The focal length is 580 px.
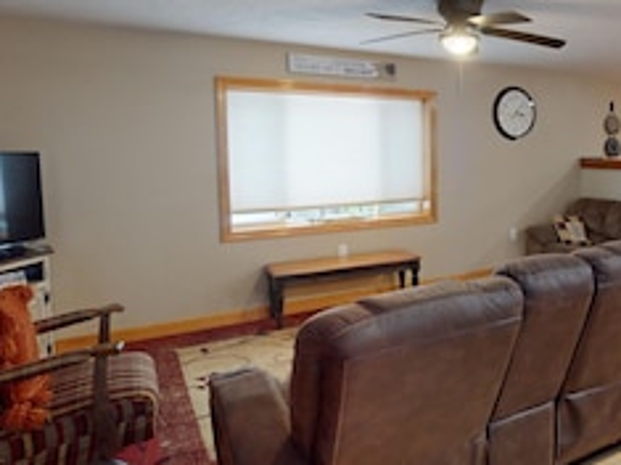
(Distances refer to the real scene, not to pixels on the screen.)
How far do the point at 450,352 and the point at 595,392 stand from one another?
0.98 meters

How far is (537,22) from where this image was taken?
3491 mm

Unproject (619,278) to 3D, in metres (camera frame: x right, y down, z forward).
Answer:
(1.16, 0.19, 1.98)

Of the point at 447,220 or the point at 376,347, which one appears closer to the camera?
the point at 376,347

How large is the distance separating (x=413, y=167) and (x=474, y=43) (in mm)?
2559

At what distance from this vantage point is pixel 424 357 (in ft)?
5.61

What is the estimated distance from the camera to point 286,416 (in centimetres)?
204

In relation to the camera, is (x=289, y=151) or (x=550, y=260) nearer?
(x=550, y=260)

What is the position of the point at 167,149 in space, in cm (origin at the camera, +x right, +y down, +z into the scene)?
(-92, -64, 483)

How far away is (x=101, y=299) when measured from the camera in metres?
4.84

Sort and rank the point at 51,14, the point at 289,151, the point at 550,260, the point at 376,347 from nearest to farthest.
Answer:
the point at 376,347, the point at 550,260, the point at 51,14, the point at 289,151

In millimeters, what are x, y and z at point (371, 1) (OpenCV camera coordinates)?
(366, -1312, 3276)

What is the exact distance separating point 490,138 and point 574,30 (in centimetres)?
209

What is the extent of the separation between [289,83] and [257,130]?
1.51 feet

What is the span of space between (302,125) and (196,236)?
1200 mm

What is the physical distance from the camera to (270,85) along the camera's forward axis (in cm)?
495

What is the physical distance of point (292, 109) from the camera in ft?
16.8

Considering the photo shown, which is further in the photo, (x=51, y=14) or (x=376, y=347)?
(x=51, y=14)

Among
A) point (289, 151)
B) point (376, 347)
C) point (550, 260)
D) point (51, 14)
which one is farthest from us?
point (289, 151)

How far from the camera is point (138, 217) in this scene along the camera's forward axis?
484cm

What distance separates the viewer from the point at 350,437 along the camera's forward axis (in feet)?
5.85

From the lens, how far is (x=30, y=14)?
431 centimetres

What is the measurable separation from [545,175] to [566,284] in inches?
176
